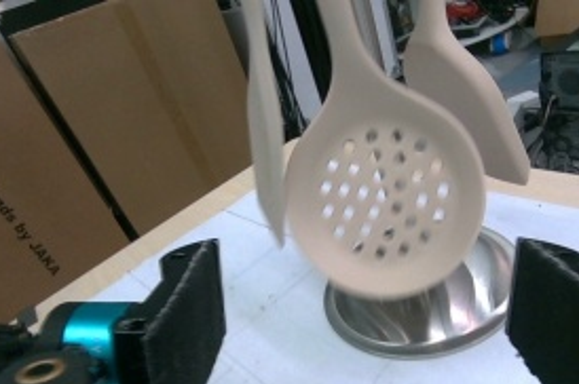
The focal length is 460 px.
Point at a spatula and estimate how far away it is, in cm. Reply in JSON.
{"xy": [449, 77], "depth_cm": 24.8}
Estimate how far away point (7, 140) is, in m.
1.56
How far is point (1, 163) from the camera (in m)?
1.56
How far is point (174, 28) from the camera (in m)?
1.77
